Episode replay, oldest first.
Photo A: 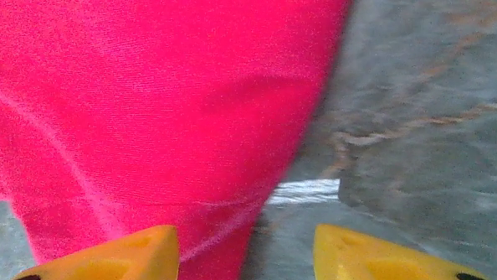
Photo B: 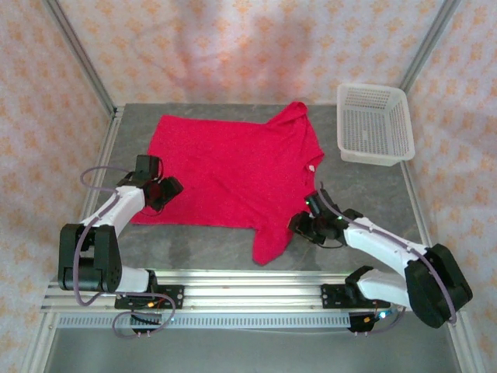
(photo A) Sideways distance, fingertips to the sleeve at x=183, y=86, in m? left by 0.022 m
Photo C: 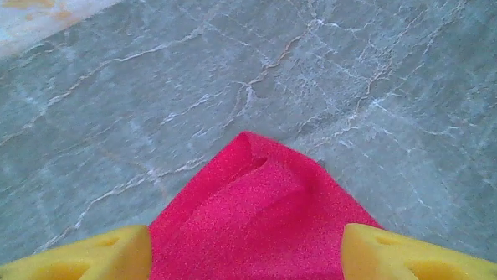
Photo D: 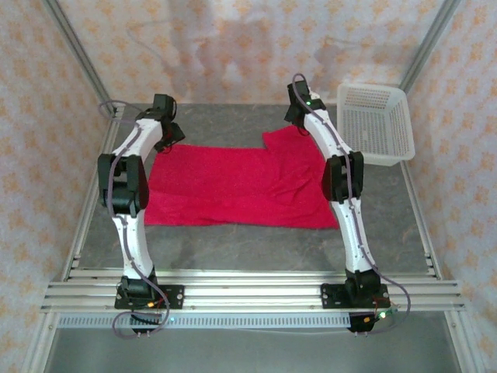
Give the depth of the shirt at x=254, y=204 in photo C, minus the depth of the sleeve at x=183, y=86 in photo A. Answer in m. 0.033 m
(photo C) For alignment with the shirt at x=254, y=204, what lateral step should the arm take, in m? right by 0.004 m
